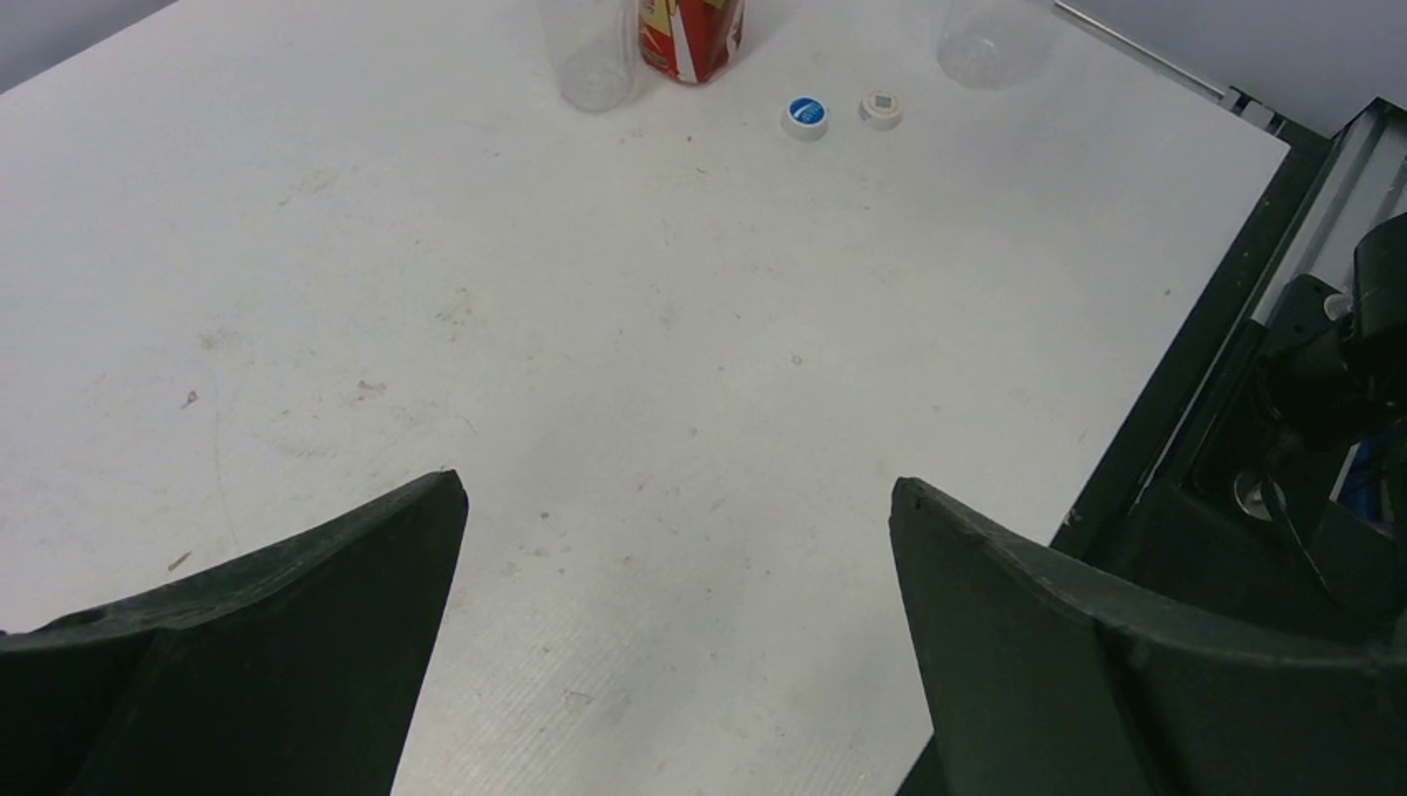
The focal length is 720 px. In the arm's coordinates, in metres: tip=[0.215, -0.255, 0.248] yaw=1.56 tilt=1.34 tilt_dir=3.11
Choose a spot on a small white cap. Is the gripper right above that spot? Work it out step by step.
Small white cap: pixel (803, 120)
Going straight down, the gripper lands at: (652, 646)
Error right in the image ≈ 0.090 m
Error up in the image ≈ 0.349 m
Image right, in the arm's axes = (cos(yaw), sin(yaw)) = (cos(1.56), sin(1.56)) = (0.011, 1.000)
Image up, in the arm's axes = (-sin(yaw), cos(yaw)) = (-1.000, 0.011)
Move = error right * image right + error up * image up = 0.090 * (0.011, 1.000) + 0.349 * (-1.000, 0.011) = (-0.348, 0.094) m
Goal = tip + move = (0.215, -0.255) + (-0.348, 0.094) = (-0.133, -0.161) m
Distance to move = sqrt((-0.348)^2 + 0.094^2) = 0.360 m
Lined up (within 0.02 m)? 0.360 >= 0.02, so no
